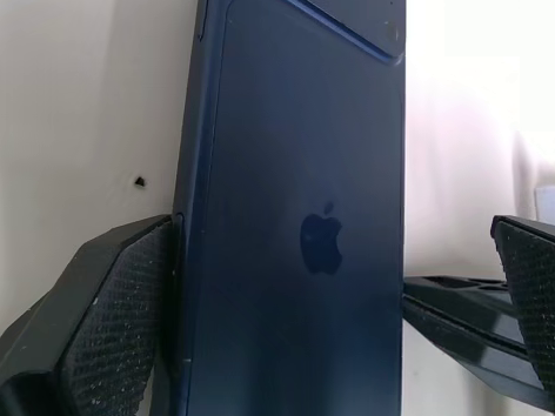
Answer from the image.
[INFO] range to the surface at column 381, row 296: 13.2 centimeters
[INFO] range to the surface at column 281, row 395: 10.1 centimeters
[INFO] range to the surface at column 20, row 242: 9.1 centimeters
